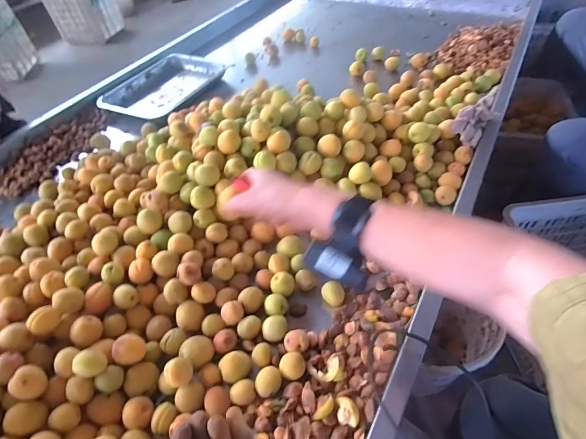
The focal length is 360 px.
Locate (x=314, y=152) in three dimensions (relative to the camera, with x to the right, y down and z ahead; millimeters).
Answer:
(40, -126, 665)

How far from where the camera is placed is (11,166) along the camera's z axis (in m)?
0.863

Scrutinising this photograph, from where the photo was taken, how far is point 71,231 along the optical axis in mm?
639

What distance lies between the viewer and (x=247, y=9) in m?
1.566

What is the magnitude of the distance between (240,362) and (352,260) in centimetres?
23.9

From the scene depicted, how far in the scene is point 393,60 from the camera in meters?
1.058

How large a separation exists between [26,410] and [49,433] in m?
0.043

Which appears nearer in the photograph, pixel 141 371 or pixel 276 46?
pixel 141 371

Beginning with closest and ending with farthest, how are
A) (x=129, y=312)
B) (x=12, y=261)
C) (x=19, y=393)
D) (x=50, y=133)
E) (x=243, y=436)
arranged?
(x=243, y=436)
(x=19, y=393)
(x=129, y=312)
(x=12, y=261)
(x=50, y=133)

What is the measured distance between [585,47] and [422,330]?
3.754 ft

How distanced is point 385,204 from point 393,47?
102.8 cm

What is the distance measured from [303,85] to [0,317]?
2.747 feet

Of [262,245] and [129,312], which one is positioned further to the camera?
[262,245]

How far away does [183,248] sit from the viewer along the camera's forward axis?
0.597 meters

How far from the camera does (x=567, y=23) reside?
43.83 inches

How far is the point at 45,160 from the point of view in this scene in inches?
34.58

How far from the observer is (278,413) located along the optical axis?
45.2 cm

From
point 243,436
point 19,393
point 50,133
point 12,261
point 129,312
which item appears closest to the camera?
point 243,436

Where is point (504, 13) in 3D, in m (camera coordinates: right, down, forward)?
(0.797, -0.778, 1.341)

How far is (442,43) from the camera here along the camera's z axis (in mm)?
1151

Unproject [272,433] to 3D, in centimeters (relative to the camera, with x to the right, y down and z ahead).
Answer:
(-2.6, 26.6, 44.1)

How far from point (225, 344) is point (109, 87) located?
0.940 metres

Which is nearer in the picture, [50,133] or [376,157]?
[376,157]
